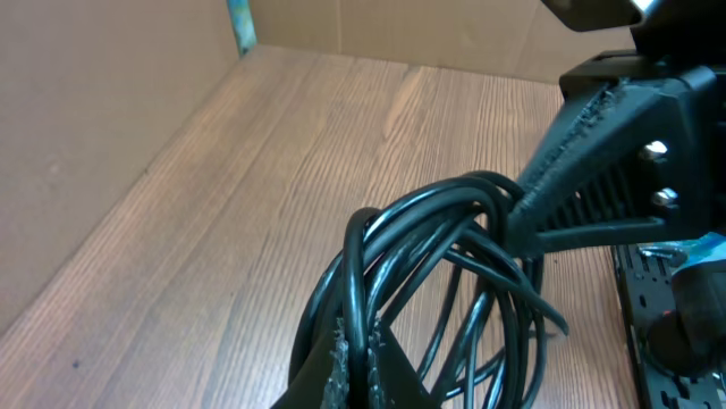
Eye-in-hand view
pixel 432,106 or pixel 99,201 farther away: pixel 432,106
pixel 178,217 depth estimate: 561mm
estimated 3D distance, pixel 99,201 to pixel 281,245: 288mm
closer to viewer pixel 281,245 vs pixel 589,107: pixel 589,107
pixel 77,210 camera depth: 519mm
